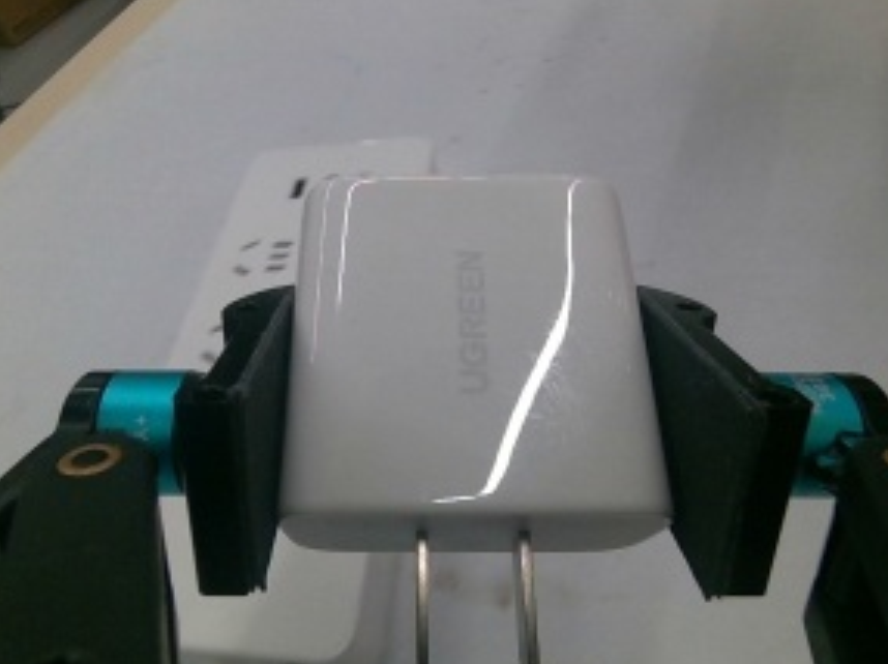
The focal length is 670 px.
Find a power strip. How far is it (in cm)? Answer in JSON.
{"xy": [302, 634], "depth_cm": 17.1}
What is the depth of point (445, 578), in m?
0.202
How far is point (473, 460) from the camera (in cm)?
8.5
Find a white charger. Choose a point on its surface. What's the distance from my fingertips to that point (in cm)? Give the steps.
Where the fingertips would meet: pixel (462, 369), depth ≈ 11.2 cm
White charger: pixel (476, 435), depth ≈ 8.6 cm
Ahead = object depth - fingertip depth = 8.6 - 11.2 = -2.6 cm
Right of the fingertips ≈ -0.1 cm
Down from the fingertips ≈ 0.7 cm
Straight-line distance = √(ahead² + right² + down²) = √((-2.6)² + (-0.1)² + 0.7²) = 2.7 cm
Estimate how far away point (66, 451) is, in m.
0.072
